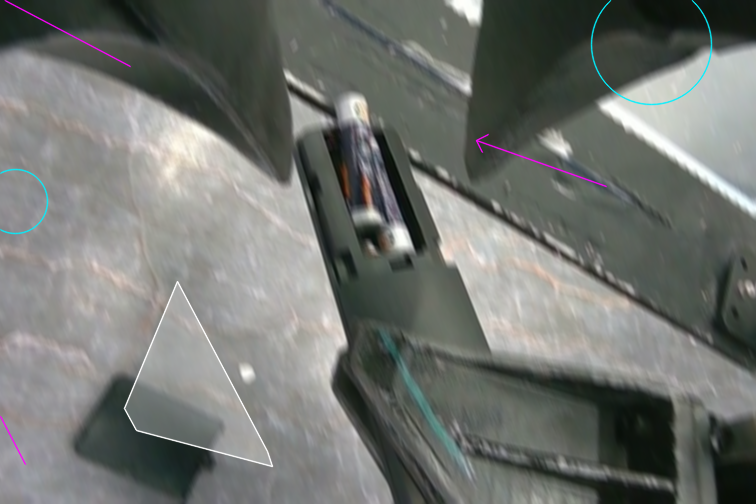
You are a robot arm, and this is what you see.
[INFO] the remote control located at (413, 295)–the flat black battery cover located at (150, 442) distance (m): 0.174
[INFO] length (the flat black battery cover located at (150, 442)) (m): 0.061
